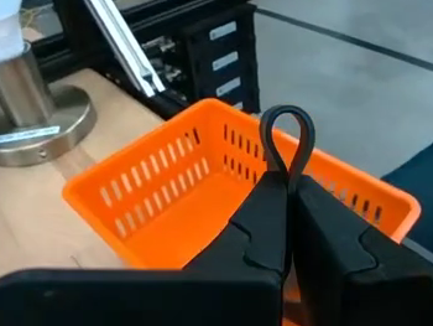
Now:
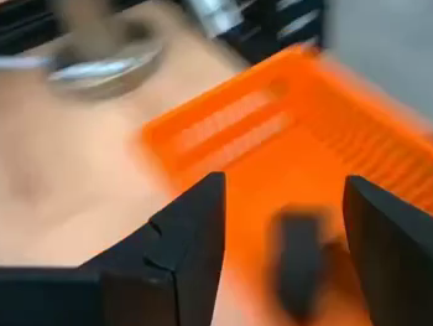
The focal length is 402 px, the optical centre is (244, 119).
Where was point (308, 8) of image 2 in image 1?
[232, 75]
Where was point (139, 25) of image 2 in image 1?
[69, 93]
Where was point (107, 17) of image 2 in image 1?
[37, 87]
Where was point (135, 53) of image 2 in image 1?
[66, 119]
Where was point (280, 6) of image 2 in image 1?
[206, 74]
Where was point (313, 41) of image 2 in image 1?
[241, 104]
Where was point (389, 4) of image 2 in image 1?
[314, 72]
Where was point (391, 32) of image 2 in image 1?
[319, 98]
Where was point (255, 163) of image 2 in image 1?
[183, 209]
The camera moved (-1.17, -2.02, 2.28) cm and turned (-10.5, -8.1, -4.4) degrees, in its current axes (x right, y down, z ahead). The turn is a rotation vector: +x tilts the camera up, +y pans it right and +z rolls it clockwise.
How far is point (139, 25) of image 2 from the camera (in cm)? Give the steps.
In image 1: (69, 93)
Lens distortion: small
Corrected for the turn = (69, 93) rotated by (10.5, 8.1, 4.4) degrees = (134, 9)
Shift in y = 9 − 25 = -16 px
Pixels from centre = 9 − 119 = -110 px
Depth = (focal length × move down − pixels from centre × move ahead) ÷ shift = (402 × (-2.02) − (-110) × 2.28) ÷ (-16) = (-812.04 − (-250.8)) ÷ (-16) = -561.24 ÷ (-16) = 35.1 cm
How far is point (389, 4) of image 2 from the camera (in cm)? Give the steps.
In image 1: (314, 72)
Lens distortion: small
Corrected for the turn = (314, 72) rotated by (10.5, 8.1, 4.4) degrees = (385, 0)
Shift in x = 385 − 389 = -4 px, too small to triangulate
Depth by eye ≈ 169.4 cm
